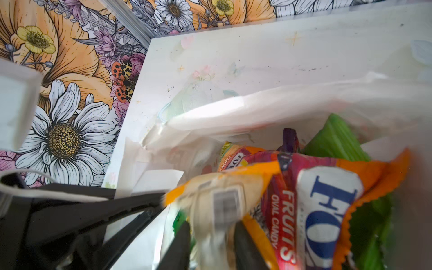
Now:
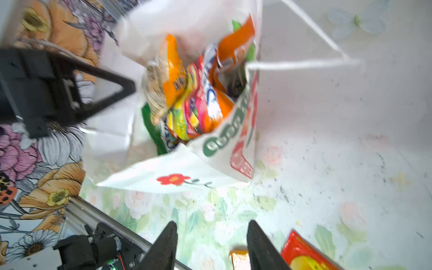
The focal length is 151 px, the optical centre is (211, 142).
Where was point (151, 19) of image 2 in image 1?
[204, 123]
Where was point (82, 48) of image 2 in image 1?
[93, 67]
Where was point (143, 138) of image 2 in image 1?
hidden
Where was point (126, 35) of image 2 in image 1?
[158, 140]
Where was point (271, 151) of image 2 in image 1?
hidden
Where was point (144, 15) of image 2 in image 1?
[193, 121]
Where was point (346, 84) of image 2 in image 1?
out of view
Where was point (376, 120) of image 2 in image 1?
out of view
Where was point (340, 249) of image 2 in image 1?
out of view
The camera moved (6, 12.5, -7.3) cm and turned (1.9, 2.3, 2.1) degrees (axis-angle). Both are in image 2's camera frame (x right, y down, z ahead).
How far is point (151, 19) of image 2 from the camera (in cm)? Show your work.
In image 1: (204, 123)
Lens distortion: small, but non-square pixels can throw off triangulation
Depth by eye ≈ 17.5 cm
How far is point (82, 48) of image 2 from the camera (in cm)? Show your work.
In image 1: (93, 67)
Lens distortion: small, but non-square pixels can throw off triangulation
Depth by eye ≈ 56.0 cm
